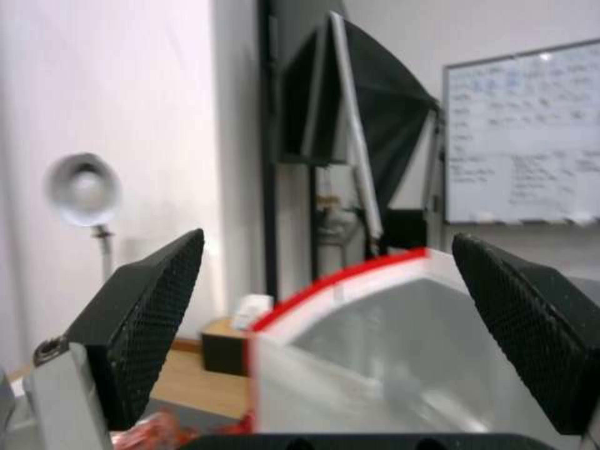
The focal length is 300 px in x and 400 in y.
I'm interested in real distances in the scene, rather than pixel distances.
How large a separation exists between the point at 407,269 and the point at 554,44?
2.486m

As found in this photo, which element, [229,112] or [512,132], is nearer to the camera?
[229,112]

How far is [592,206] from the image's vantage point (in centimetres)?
197.2

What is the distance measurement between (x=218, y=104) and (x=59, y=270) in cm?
74.3

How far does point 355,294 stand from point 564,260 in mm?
2732

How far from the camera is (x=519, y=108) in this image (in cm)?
202.5

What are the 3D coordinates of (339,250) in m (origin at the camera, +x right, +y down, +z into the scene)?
(0.242, 0.105, 1.833)

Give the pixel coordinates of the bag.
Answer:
(387, 325)

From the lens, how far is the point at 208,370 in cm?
76.7

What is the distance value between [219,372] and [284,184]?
0.568 metres

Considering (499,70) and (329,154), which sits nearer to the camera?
(329,154)

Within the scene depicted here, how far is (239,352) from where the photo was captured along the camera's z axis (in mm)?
739

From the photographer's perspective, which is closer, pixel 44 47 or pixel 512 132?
pixel 44 47

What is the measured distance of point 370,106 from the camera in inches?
45.49

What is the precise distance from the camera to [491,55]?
2.129m

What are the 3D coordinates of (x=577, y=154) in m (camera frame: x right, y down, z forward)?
(1.822, -0.362, 1.963)

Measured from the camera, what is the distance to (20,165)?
1015 millimetres

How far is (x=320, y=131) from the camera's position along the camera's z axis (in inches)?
43.86
